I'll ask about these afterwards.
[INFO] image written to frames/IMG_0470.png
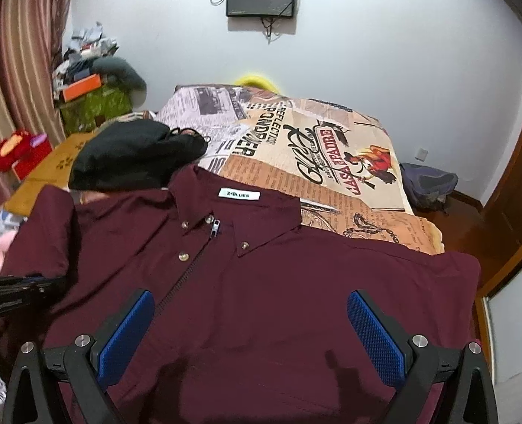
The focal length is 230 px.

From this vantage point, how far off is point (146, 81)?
1.418 m.
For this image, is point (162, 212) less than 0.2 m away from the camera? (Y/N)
N.
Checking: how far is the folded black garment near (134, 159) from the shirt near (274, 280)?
0.311 m.
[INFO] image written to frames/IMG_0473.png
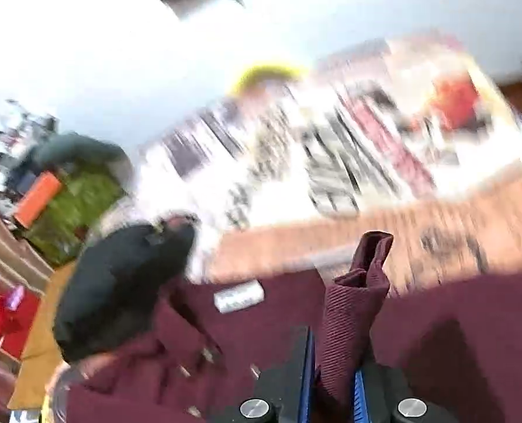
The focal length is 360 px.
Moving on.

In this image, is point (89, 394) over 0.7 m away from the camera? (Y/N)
N.
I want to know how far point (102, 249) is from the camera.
0.623 m.
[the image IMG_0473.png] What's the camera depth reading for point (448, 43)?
0.636 m.
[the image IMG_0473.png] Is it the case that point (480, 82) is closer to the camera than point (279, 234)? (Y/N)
N.
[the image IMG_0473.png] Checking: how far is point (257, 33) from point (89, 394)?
1.378 m.
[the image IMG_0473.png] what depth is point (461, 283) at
0.249 m.
